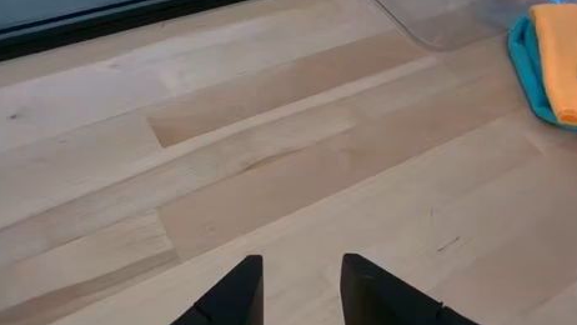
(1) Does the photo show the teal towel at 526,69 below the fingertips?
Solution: no
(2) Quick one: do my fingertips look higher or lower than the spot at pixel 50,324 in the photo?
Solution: higher
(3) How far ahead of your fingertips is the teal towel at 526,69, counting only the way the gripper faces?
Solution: 31.9 cm
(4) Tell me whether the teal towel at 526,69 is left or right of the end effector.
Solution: right
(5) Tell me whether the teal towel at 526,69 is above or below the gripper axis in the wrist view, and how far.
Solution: 4.7 cm up
